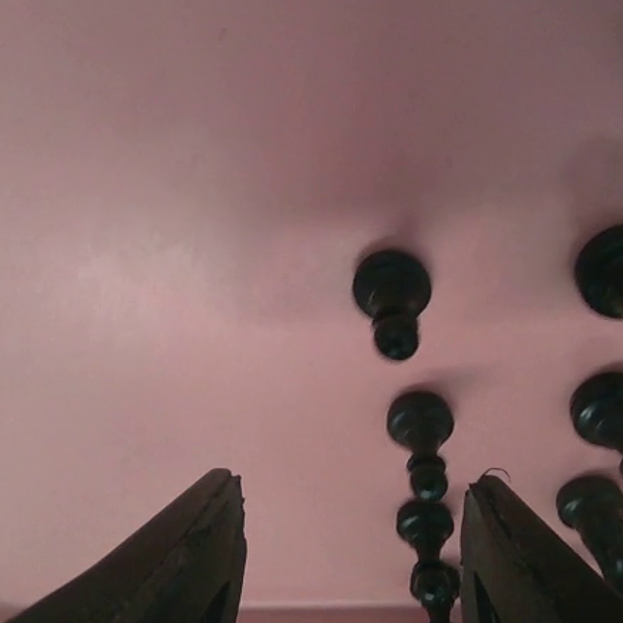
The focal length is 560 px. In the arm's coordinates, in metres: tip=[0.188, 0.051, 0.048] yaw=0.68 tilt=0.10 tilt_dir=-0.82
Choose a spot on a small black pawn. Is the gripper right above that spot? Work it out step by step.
Small black pawn: at (390, 288)
Going straight down, the gripper lands at: (358, 371)
Error right in the picture ≈ 0.006 m
Error up in the picture ≈ 0.027 m
Picture right, in the arm's axes = (cos(yaw), sin(yaw)) = (cos(0.68), sin(0.68)) = (0.778, 0.629)
Picture up, in the arm's axes = (-sin(yaw), cos(yaw)) = (-0.629, 0.778)
Move = error right · picture right + error up · picture up = 0.006 · (0.778, 0.629) + 0.027 · (-0.629, 0.778) = (-0.012, 0.025) m
Target = tip + move = (0.188, 0.051) + (-0.012, 0.025) = (0.176, 0.076) m
Distance to move = √((-0.012)² + 0.025²) = 0.028 m
Lined up (within 0.02 m)? 0.028 ≥ 0.02, so no
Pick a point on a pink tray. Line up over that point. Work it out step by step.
Pink tray: at (157, 162)
Going straight down, the gripper lands at: (358, 371)
Error right in the picture ≈ -0.036 m
Error up in the picture ≈ 0.049 m
Picture right, in the arm's axes = (cos(yaw), sin(yaw)) = (cos(0.68), sin(0.68)) = (0.778, 0.629)
Picture up, in the arm's axes = (-sin(yaw), cos(yaw)) = (-0.629, 0.778)
Move = error right · picture right + error up · picture up = -0.036 · (0.778, 0.629) + 0.049 · (-0.629, 0.778) = (-0.059, 0.015) m
Target = tip + move = (0.188, 0.051) + (-0.059, 0.015) = (0.129, 0.066) m
Distance to move = √((-0.059)² + 0.015²) = 0.061 m
Lined up before moving (within 0.02 m)? 0.061 ≥ 0.02, so no
